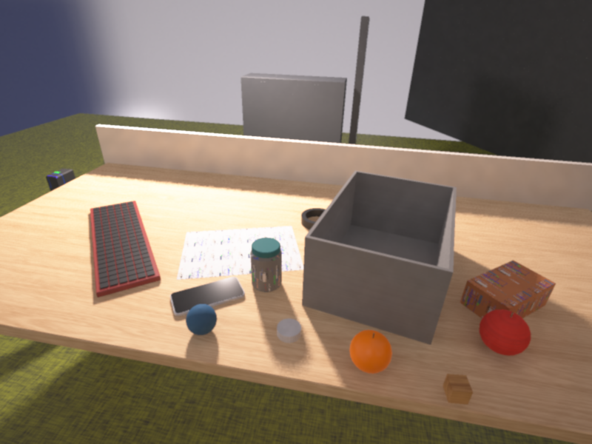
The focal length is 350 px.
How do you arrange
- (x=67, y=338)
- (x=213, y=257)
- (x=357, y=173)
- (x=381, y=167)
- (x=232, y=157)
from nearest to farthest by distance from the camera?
(x=67, y=338) → (x=213, y=257) → (x=357, y=173) → (x=381, y=167) → (x=232, y=157)

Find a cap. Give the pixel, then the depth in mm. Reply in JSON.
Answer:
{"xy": [288, 330], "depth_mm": 656}

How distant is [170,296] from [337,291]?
353mm

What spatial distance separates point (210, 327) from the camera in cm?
64.2

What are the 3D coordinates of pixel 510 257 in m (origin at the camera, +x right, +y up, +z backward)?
(0.558, -0.093, -0.911)

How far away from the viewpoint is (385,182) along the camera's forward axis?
93.7cm

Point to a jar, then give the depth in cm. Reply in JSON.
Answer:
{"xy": [266, 264], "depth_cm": 72.7}

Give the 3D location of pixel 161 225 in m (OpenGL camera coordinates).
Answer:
(-0.389, -0.010, -1.014)

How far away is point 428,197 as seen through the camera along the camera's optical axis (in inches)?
35.83

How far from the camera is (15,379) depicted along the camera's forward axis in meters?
1.483

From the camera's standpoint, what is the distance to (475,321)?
2.329 ft

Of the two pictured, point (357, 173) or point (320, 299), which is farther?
point (357, 173)

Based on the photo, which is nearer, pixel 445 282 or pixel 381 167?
pixel 445 282

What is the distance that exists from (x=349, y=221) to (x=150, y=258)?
0.539m

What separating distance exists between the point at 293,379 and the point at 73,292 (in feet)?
1.698

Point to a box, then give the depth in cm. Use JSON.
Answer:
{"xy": [507, 290], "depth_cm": 70.1}

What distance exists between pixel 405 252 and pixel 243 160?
0.708 metres

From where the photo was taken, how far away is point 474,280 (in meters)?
0.728

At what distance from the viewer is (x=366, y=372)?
58.4cm

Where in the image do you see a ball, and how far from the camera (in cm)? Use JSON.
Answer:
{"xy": [201, 320], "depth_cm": 63.2}

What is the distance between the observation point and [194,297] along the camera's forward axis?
29.17 inches
